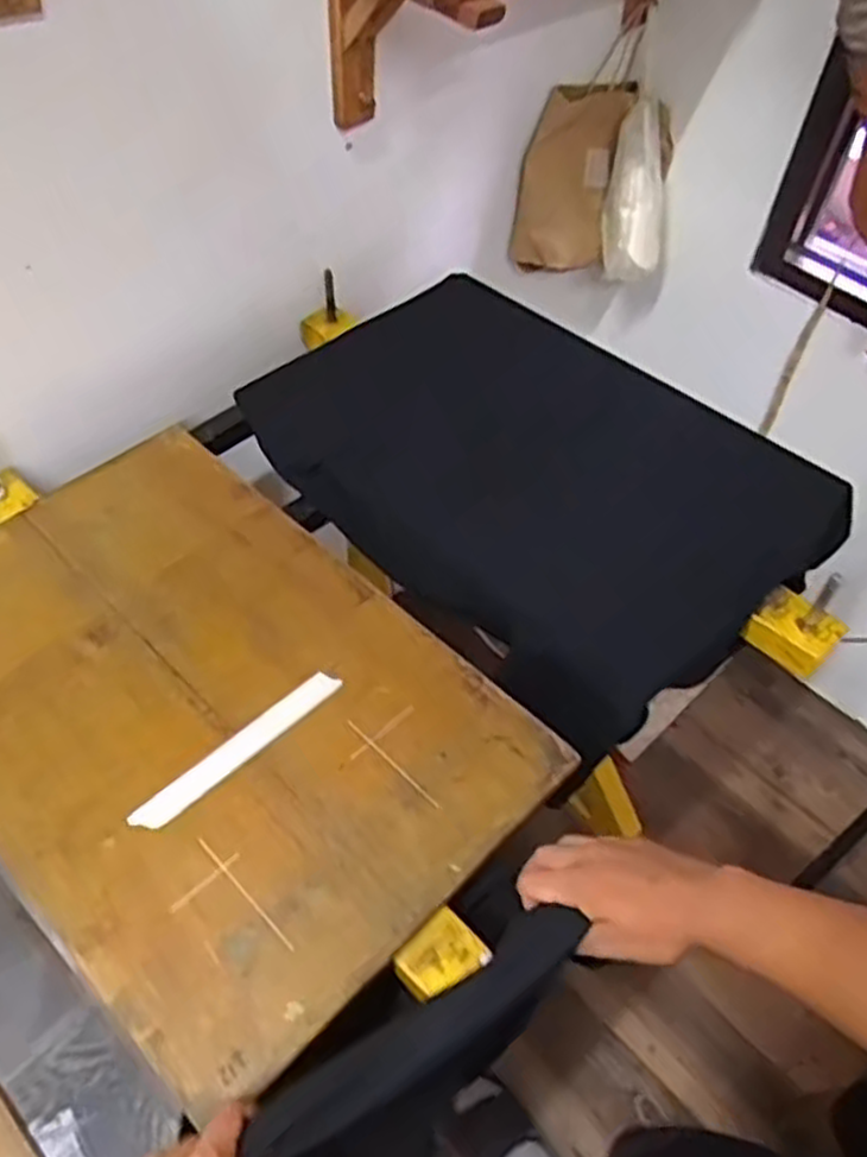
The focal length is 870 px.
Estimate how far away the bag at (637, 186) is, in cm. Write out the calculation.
Endpoints: (641, 89), (630, 281)
Real size ≈ 30.6 cm
Apparent size = √((641 − 630)² + (281 − 89)²) = 192 px
Depth = focal length × real size ÷ apparent size = 870 × 30.6 ÷ 192 = 138.7 cm
